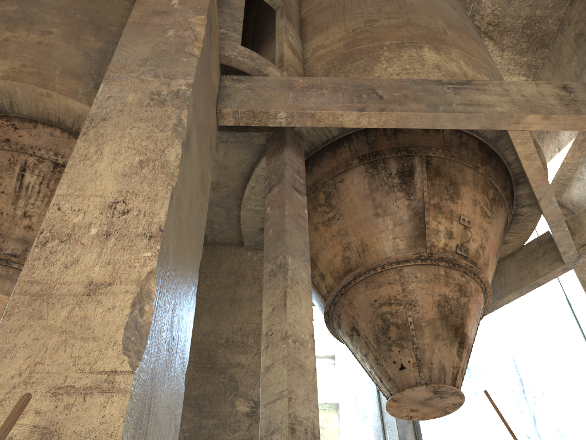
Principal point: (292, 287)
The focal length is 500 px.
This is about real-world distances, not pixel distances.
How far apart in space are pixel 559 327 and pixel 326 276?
24.0m

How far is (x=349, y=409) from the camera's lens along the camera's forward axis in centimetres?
4425

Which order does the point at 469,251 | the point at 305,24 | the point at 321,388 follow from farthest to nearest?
the point at 321,388
the point at 305,24
the point at 469,251

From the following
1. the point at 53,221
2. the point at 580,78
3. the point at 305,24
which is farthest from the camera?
the point at 580,78

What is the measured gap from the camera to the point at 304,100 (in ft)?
16.4

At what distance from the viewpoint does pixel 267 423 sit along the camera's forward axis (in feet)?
11.8

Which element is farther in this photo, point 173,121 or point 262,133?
point 262,133

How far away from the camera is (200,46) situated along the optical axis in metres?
3.88

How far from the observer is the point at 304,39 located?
6849 millimetres

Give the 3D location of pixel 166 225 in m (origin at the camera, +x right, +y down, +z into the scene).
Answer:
(-0.67, -0.33, 2.65)

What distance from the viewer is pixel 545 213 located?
19.7 ft

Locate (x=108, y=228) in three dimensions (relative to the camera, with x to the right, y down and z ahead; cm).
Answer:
(-94, -31, 257)

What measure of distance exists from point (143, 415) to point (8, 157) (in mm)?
4530

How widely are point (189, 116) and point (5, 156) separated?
325 centimetres

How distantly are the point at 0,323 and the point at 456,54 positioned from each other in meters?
5.87

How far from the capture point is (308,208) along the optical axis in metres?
6.07

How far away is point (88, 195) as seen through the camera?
2.72 m

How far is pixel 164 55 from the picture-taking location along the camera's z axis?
371 cm

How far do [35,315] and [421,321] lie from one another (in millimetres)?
3899

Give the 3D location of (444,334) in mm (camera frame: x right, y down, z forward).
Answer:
(1571, 479, 5221)

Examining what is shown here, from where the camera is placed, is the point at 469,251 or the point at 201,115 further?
the point at 469,251

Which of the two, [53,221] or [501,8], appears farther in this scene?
[501,8]

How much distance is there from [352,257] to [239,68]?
2322 mm
